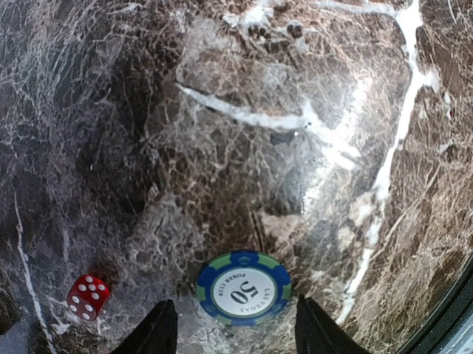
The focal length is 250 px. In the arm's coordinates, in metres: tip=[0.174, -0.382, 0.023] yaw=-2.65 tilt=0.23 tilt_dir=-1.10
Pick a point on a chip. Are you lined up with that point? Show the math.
Chip: at (244, 287)
Spot straight below the gripper: (236, 301)
Error right in the picture ~ 0.003 m
Error up in the picture ~ 0.008 m
Picture right, in the arm's axes = (cos(yaw), sin(yaw)) = (cos(-2.65), sin(-2.65)) = (-0.882, -0.472)
Picture up, in the arm's axes = (-sin(yaw), cos(yaw)) = (0.472, -0.882)
Move = error right * picture right + error up * picture up = 0.003 * (-0.882, -0.472) + 0.008 * (0.472, -0.882) = (0.001, -0.008) m
Target = tip + move = (0.174, -0.382) + (0.001, -0.008) = (0.175, -0.390) m
Distance to move = sqrt(0.001**2 + (-0.008)**2) = 0.008 m
Lined up (within 0.02 m)? 0.008 < 0.02, so yes
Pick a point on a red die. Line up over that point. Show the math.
Red die: at (89, 293)
Spot straight below the gripper: (236, 301)
Error right in the picture ~ -0.064 m
Error up in the picture ~ 0.006 m
Picture right, in the arm's axes = (cos(yaw), sin(yaw)) = (cos(-2.65), sin(-2.65)) = (-0.882, -0.472)
Picture up, in the arm's axes = (-sin(yaw), cos(yaw)) = (0.472, -0.882)
Move = error right * picture right + error up * picture up = -0.064 * (-0.882, -0.472) + 0.006 * (0.472, -0.882) = (0.059, 0.025) m
Target = tip + move = (0.174, -0.382) + (0.059, 0.025) = (0.233, -0.357) m
Distance to move = sqrt(0.059**2 + 0.025**2) = 0.064 m
Lined up before the move (within 0.02 m)? 0.064 >= 0.02, so no
